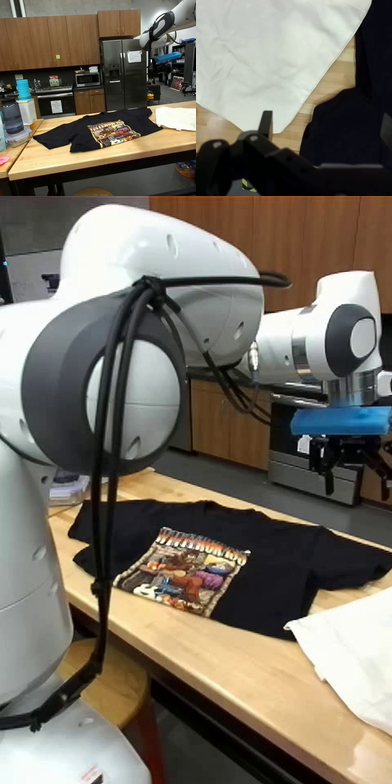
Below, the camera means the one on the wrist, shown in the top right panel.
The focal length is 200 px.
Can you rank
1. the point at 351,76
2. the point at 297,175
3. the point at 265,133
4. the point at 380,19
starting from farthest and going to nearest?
the point at 351,76
the point at 380,19
the point at 265,133
the point at 297,175

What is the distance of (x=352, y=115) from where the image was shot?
0.43m

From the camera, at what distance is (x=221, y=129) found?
0.50 meters

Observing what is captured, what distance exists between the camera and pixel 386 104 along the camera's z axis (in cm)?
40.7

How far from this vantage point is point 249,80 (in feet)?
1.45

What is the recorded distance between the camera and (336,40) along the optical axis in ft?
1.24

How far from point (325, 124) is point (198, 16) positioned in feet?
1.15

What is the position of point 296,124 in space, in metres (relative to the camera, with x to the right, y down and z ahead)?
(0.005, 0.061, 0.467)

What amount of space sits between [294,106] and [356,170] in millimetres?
355

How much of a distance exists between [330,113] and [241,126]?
0.711ft

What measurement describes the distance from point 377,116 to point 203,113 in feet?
1.32

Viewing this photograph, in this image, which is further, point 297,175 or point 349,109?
point 349,109

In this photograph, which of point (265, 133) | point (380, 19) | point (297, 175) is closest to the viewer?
point (297, 175)

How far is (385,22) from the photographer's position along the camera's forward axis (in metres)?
0.36

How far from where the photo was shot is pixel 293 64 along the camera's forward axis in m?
0.41

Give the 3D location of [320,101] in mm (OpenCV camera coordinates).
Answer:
(59, 9, 440)

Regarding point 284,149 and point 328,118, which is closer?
point 284,149

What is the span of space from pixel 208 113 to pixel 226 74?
11.7 cm

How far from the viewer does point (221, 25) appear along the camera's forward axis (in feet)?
1.33

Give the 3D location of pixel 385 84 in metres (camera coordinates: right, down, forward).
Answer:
(0.179, -0.026, 0.393)

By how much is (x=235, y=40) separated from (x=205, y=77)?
117 millimetres

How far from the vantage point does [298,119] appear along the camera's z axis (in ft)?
1.51

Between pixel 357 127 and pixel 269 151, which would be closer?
pixel 269 151
